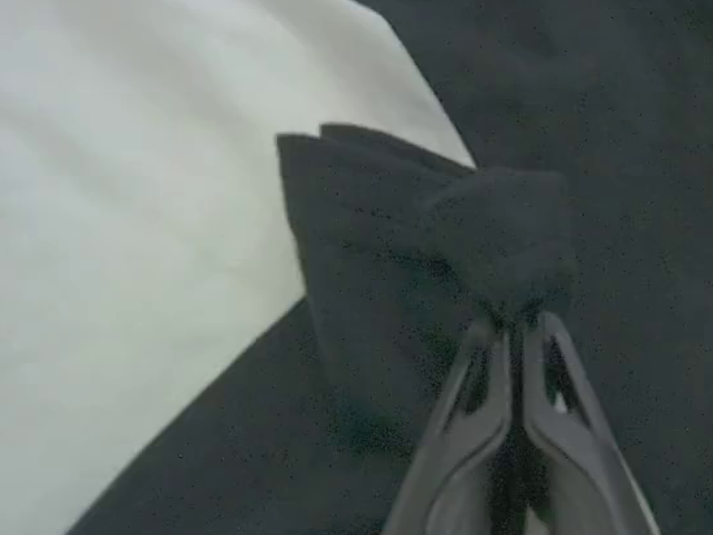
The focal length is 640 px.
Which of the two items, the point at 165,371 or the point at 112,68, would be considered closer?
the point at 165,371

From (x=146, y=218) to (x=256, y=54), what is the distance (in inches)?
2.15

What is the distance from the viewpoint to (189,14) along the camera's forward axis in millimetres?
188

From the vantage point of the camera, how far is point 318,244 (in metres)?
0.156

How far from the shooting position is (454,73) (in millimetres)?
176

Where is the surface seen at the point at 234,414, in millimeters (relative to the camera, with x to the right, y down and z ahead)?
(-27, 33, 151)

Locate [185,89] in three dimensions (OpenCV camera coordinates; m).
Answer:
(-0.044, -0.047, 0.183)

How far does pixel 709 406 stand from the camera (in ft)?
0.446

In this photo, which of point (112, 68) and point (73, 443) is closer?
point (73, 443)

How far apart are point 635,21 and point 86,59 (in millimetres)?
149

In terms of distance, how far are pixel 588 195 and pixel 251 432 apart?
0.099 meters

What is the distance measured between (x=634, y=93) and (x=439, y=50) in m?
0.055

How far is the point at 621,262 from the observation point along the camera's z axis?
0.492 feet

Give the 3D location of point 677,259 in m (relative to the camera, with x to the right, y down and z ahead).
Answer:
(0.080, -0.002, 0.149)

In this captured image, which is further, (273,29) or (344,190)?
(273,29)

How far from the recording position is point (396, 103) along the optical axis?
0.176 meters

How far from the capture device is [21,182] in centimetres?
16.9

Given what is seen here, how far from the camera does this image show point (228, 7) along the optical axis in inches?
7.46

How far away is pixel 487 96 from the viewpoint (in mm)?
172

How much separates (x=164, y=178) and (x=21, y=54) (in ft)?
0.164

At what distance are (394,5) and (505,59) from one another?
0.121 ft
